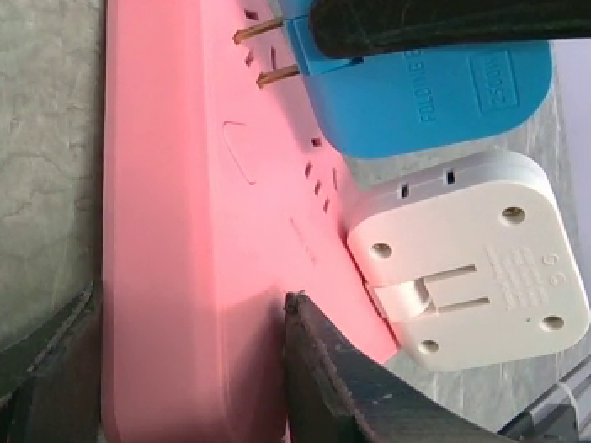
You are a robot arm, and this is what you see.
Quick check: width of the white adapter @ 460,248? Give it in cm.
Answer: 6 cm
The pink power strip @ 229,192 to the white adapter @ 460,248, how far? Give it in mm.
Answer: 83 mm
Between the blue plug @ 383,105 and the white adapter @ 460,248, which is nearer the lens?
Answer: The blue plug
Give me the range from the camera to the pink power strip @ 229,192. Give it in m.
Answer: 0.14 m
